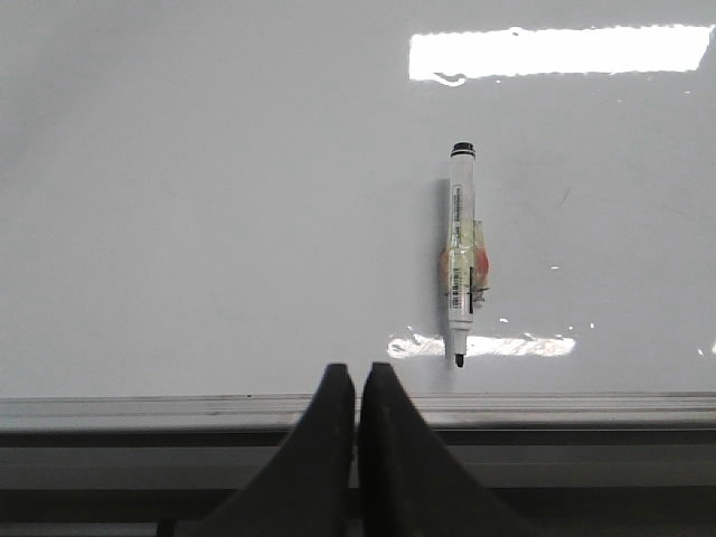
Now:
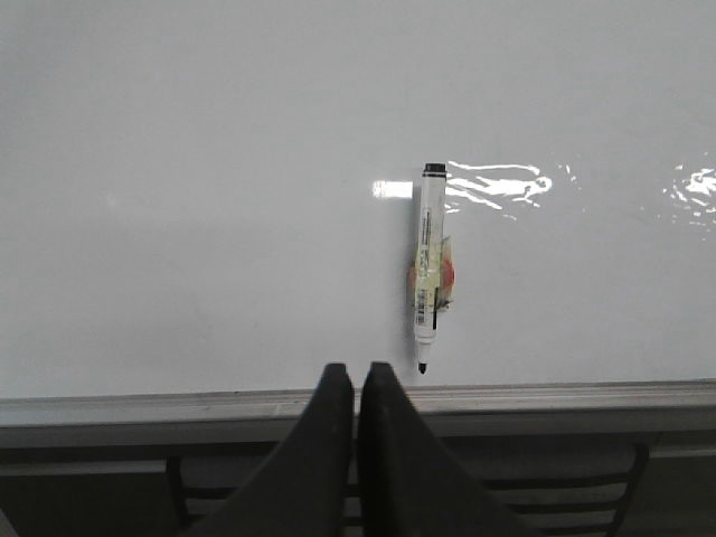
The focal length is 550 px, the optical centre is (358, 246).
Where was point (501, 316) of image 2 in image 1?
[543, 312]
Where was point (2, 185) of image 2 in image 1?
[33, 174]
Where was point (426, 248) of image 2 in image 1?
[458, 225]
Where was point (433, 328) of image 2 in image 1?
[469, 312]
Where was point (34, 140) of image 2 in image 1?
[71, 133]
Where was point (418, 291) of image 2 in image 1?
[451, 272]
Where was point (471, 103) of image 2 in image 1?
[495, 102]
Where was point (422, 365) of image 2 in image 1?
[459, 356]
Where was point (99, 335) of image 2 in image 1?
[106, 326]
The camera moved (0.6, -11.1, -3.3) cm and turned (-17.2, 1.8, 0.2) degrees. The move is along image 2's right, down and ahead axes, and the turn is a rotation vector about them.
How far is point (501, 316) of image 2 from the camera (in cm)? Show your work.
Match in image 1: (543, 312)
Lens distortion: small
Corrected for the turn = (543, 312) rotated by (17.2, -1.8, -0.2) degrees = (525, 145)
Parallax in y = 145 - 316 = -171 px
Pixels from centre = 145 - 246 = -101 px
Depth = (focal length * move down - pixels from centre * move ahead) / parallax = (550 * (-11.1) - (-101) * (-3.3)) / (-171) = (-6105 - 333.3) / (-171) = -6438.3 / (-171) = 37.7 cm
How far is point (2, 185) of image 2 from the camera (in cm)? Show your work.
Match in image 1: (33, 174)
Lens distortion: small
Corrected for the turn = (33, 174) rotated by (17.2, -1.8, -0.2) degrees = (-23, -9)
Parallax in y = -9 - 185 = -194 px
Pixels from centre = -9 - 246 = -255 px
Depth = (focal length * move down - pixels from centre * move ahead) / parallax = (550 * (-11.1) - (-255) * (-3.3)) / (-194) = (-6105 - 841.5) / (-194) = -6946.5 / (-194) = 35.8 cm
